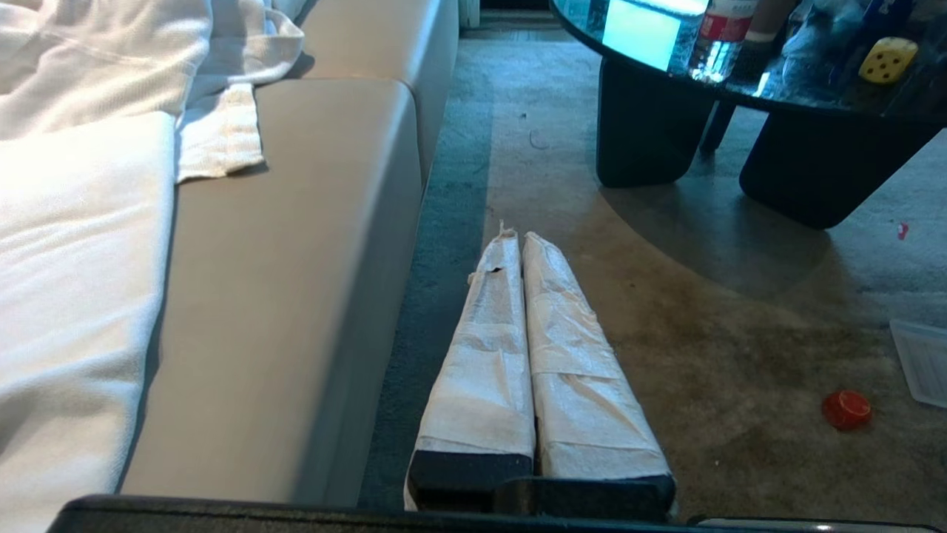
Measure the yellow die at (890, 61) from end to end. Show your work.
Physical size ≈ 5.5 cm
Opposite edges: (871, 49), (904, 70)
Size in the image = √((904 - 871)² + (70 - 49)²) = 39 px
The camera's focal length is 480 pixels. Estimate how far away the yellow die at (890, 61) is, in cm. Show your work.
Distance from the camera = focal length · physical size / size in the image = 480 · 5.5 / 39 = 67.7 cm
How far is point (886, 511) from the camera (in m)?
0.720
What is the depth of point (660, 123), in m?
1.089
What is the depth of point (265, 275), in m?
0.449
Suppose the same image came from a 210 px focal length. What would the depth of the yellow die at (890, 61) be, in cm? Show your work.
Distance from the camera = focal length · physical size / size in the image = 210 · 5.5 / 39 = 29.6 cm
